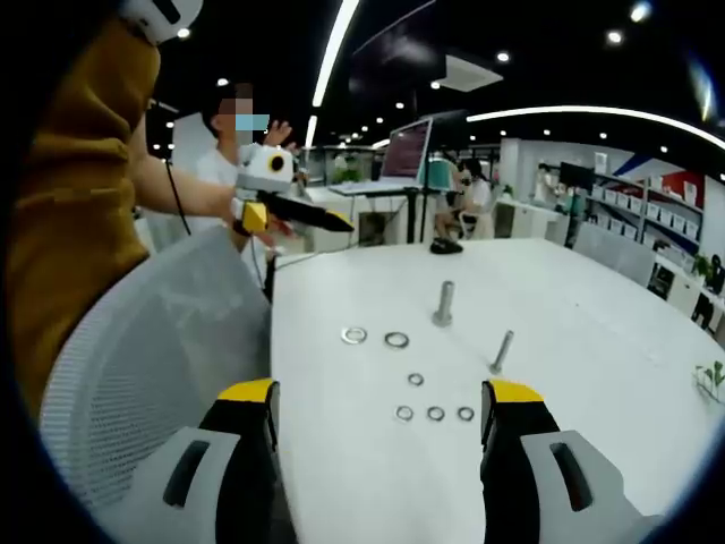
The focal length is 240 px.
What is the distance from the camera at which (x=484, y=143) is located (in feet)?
13.457

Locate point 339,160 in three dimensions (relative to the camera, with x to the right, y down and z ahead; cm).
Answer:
(-57.1, -215.0, 401.7)

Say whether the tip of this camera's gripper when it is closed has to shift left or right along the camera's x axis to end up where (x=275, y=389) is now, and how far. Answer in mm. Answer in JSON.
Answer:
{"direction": "left", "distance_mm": 65}

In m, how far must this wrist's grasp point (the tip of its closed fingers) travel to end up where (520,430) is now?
0.083

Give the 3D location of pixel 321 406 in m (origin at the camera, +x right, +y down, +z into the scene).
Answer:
(-0.050, 0.130, 0.215)

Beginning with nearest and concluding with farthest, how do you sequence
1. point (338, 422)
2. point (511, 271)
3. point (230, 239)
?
point (338, 422), point (230, 239), point (511, 271)

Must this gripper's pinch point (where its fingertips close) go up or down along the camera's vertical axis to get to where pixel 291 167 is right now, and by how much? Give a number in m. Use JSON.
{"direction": "up", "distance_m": 0.214}

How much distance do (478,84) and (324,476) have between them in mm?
3822

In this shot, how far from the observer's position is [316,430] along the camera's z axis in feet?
0.619

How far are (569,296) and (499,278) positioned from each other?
19.2cm

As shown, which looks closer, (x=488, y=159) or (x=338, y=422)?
(x=338, y=422)

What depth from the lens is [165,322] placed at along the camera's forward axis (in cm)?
17.6

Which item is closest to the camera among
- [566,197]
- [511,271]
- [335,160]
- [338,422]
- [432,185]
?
[338,422]

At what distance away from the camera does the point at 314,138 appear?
4196 millimetres

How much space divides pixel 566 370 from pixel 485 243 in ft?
2.063

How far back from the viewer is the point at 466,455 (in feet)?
0.517

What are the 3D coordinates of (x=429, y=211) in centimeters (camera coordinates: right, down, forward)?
(60.6, -67.5, 233.4)

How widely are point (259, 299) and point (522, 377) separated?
1.367 feet

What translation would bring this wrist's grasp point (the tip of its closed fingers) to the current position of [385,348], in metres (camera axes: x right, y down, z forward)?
(0.016, 0.030, 0.177)

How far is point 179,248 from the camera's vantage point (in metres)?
0.232

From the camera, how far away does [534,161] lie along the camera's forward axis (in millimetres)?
3313

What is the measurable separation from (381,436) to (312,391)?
9.0 centimetres

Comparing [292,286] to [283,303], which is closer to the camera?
[283,303]

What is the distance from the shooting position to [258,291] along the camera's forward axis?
15.44 inches

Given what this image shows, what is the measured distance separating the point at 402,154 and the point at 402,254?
0.452 metres

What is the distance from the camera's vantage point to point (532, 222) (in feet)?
7.943

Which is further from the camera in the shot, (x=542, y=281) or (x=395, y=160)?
(x=395, y=160)
